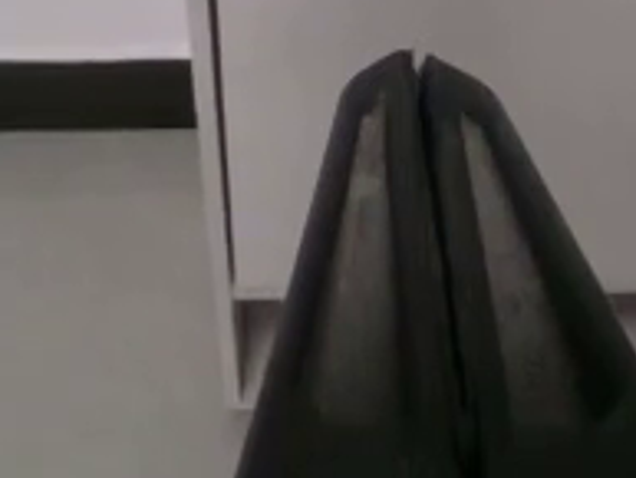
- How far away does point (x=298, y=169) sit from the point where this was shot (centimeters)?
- Maybe 44 cm.
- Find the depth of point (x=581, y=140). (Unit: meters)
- 0.44 m.
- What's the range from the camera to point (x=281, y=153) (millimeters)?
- Point (x=281, y=153) sits about 428 mm away.
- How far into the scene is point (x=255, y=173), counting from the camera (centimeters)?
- Roughly 44 cm from the viewpoint.
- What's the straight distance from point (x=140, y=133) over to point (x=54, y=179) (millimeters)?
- It's about 61 mm.
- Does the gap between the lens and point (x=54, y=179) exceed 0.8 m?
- no
